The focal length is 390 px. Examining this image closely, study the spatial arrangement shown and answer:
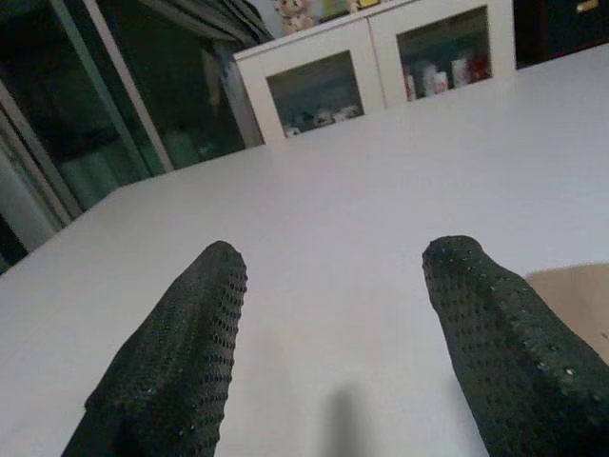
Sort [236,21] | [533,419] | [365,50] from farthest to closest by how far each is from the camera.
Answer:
[236,21] → [365,50] → [533,419]

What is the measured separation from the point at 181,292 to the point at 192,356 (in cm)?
1.5

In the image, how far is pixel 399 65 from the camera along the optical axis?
97.5 centimetres

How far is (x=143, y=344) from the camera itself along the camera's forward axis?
64mm

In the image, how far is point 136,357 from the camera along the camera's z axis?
62mm

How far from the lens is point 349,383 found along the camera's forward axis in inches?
7.57

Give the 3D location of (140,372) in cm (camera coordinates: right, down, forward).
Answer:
(-2.5, 2.2, 5.9)

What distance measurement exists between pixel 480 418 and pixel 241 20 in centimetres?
133.6

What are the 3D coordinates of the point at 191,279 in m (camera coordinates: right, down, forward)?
(-0.024, 0.010, 0.079)

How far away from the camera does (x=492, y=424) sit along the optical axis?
0.07 m

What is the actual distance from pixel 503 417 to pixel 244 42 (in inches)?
52.77

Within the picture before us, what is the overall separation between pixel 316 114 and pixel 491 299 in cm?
103.5

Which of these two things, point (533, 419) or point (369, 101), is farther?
point (369, 101)

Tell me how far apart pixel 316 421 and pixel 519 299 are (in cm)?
13.8

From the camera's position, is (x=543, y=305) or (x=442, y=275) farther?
(x=442, y=275)

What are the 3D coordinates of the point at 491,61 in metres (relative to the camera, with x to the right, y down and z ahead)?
(0.469, -0.423, 0.972)

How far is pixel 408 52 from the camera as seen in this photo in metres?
1.00

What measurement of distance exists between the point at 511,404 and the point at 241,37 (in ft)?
4.39

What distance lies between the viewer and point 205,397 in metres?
0.07

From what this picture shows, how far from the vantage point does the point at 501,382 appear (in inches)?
2.65

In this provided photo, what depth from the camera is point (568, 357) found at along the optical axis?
5.8 cm

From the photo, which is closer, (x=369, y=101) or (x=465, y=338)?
(x=465, y=338)

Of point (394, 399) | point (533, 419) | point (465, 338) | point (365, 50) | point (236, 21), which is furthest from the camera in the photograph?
point (236, 21)
